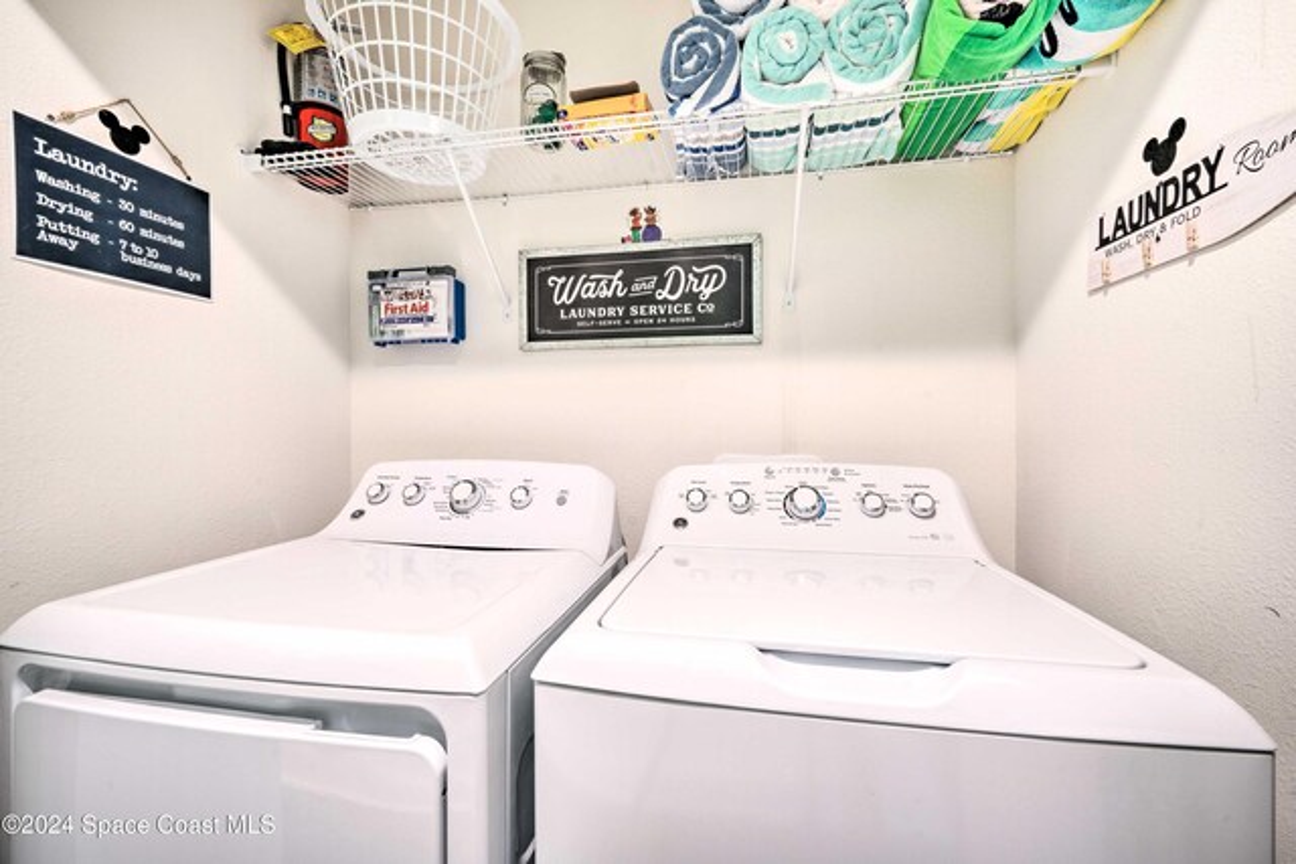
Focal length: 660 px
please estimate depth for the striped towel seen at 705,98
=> It's roughly 0.98m from the lens.
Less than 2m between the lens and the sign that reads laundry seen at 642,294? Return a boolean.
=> true
